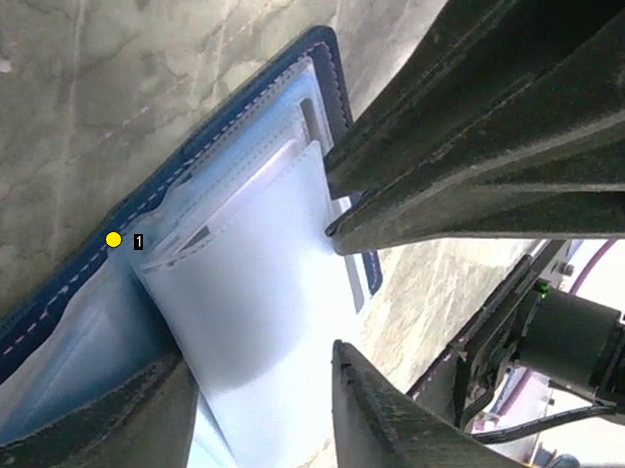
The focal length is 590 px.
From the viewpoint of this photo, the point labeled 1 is 12.1 cm away.
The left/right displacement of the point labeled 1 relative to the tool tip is 2.9 cm left.
